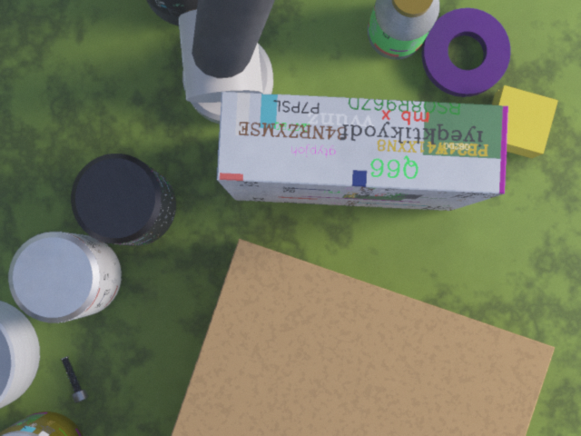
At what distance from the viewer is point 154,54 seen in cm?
100.1

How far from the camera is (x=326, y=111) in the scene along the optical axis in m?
0.746

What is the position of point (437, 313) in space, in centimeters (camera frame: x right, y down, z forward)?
(11.0, 7.2, 90.4)

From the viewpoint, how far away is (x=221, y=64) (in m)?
0.788

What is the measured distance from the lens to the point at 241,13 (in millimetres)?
631

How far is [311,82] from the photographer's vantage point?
1.000 meters

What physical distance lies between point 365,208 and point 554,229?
0.514ft

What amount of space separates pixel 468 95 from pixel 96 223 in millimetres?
328

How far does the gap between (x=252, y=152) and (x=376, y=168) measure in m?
0.077

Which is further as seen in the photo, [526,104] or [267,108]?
[526,104]

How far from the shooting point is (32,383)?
0.991 meters

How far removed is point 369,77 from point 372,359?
242 mm

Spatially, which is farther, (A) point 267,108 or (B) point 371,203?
(B) point 371,203

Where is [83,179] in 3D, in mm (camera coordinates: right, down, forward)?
(-150, -28, 875)

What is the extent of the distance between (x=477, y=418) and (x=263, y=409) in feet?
0.525

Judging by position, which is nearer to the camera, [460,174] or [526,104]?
[460,174]

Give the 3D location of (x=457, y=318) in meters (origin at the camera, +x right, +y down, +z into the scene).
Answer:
(0.125, 0.075, 0.904)

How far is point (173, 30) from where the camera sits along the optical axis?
3.286ft

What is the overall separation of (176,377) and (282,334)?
0.132 meters

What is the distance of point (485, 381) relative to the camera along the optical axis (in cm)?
90.2

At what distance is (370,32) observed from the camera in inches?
38.26
